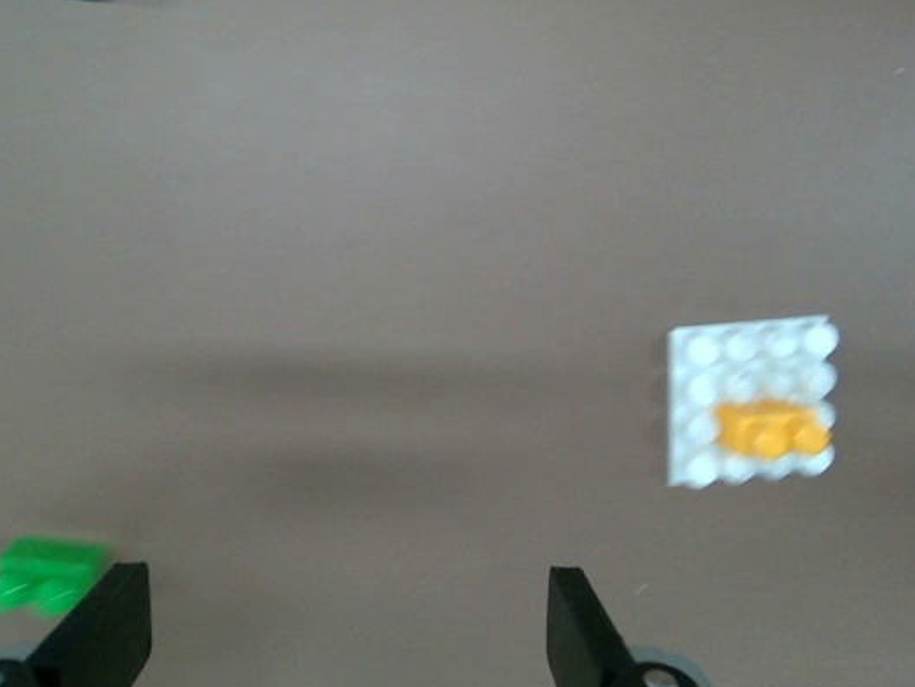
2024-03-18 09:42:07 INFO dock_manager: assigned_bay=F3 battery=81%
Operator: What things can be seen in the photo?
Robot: A green toy brick, an orange toy brick, a white studded plate and two black gripper fingers are in view on a plain grey-brown surface.
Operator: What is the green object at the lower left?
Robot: A toy building brick
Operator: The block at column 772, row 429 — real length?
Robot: Maybe 7.8 cm.
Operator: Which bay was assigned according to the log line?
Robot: F3
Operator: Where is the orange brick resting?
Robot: It is on top of the white studded plate.
